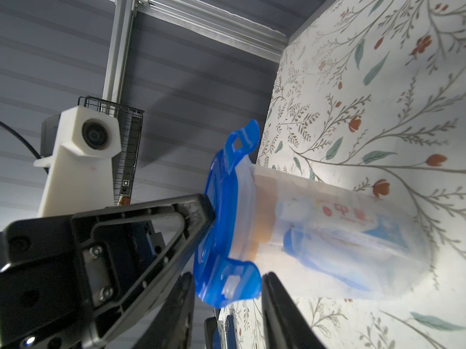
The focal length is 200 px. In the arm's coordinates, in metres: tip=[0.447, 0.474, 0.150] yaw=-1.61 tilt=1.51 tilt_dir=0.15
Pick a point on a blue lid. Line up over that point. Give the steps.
Blue lid: at (214, 267)
Spot straight below the gripper: (234, 283)
Offset right in the picture ≈ 0.006 m (measured parallel to the ground, though from here the point appears left of the landing spot)
Offset up in the picture ≈ 0.002 m
Picture right, in the arm's axes = (cos(yaw), sin(yaw)) = (cos(-1.61), sin(-1.61)) = (-0.039, -0.999)
Picture up, in the arm's axes = (-sin(yaw), cos(yaw)) = (0.999, -0.039)
Move = offset right × picture right + offset up × picture up = 0.006 × (-0.039, -0.999) + 0.002 × (0.999, -0.039) = (0.002, -0.006) m
New position = tip + move = (0.447, 0.474) + (0.002, -0.006) = (0.449, 0.468) m
Length of the move = √(0.002² + (-0.006)²) = 0.006 m
Lined up already (within 0.02 m)? 0.006 < 0.02, so yes
